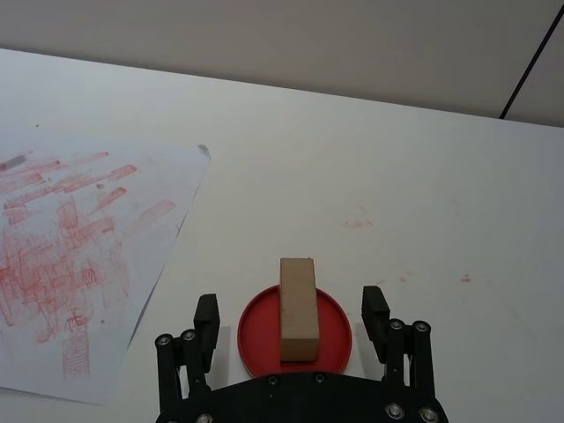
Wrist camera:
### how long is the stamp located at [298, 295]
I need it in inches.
About 2.2 in

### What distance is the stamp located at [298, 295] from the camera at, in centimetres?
About 18.2 cm

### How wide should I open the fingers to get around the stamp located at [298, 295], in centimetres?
About 1.9 cm

